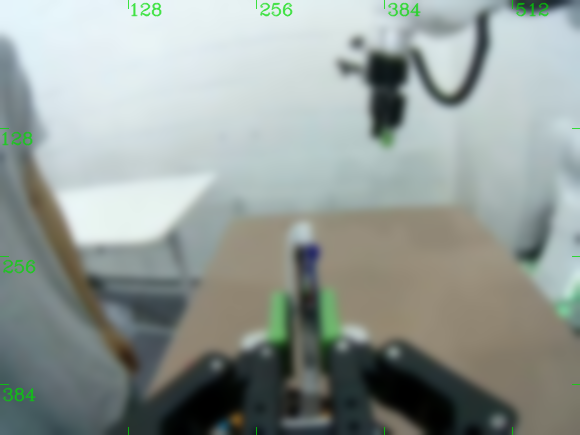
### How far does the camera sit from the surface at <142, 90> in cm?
156.7

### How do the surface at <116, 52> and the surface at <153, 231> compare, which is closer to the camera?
surface at <153, 231>

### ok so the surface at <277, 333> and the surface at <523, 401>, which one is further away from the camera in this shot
surface at <523, 401>

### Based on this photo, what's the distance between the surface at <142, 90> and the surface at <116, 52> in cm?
29.5

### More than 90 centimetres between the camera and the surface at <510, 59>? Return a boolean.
True

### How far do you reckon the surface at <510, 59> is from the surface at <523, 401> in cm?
179.3

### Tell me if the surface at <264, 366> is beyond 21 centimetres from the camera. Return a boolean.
False

